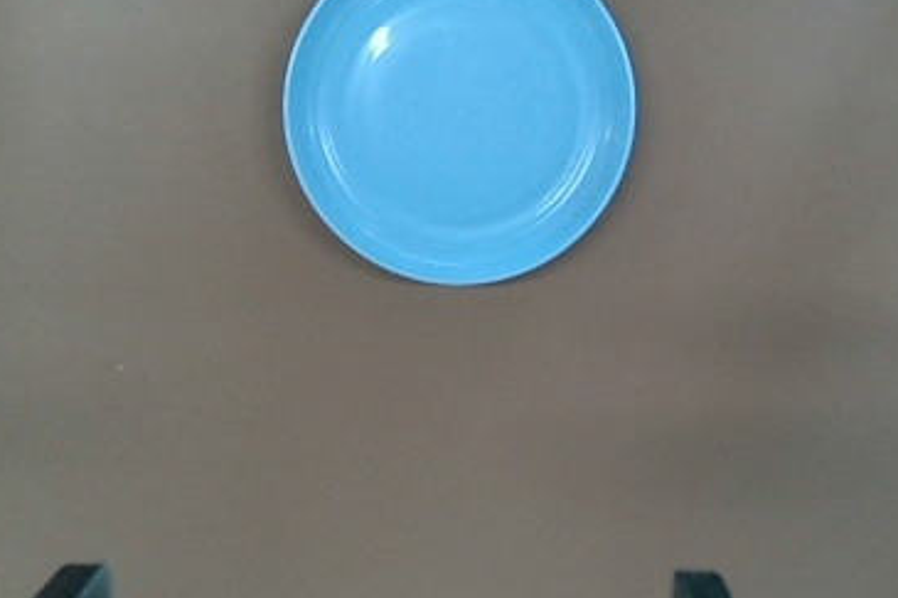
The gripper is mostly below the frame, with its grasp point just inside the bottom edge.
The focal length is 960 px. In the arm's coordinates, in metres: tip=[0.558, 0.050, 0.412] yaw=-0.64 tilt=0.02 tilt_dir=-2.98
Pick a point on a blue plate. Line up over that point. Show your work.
Blue plate: at (461, 107)
Spot straight below the gripper: (450, 257)
Gap right in the image ≈ 0.007 m
Gap up in the image ≈ 0.088 m
Image right, in the arm's axes = (cos(yaw), sin(yaw)) = (cos(-0.64), sin(-0.64)) = (0.802, -0.597)
Image up, in the arm's axes = (-sin(yaw), cos(yaw)) = (0.597, 0.802)
Move = gap right × image right + gap up × image up = 0.007 × (0.802, -0.597) + 0.088 × (0.597, 0.802) = (0.058, 0.066) m
New position = tip + move = (0.558, 0.050) + (0.058, 0.066) = (0.616, 0.116) m
Distance to move = √(0.058² + 0.066²) = 0.088 m
Already lined up (within 0.02 m)? 0.088 ≥ 0.02, so no
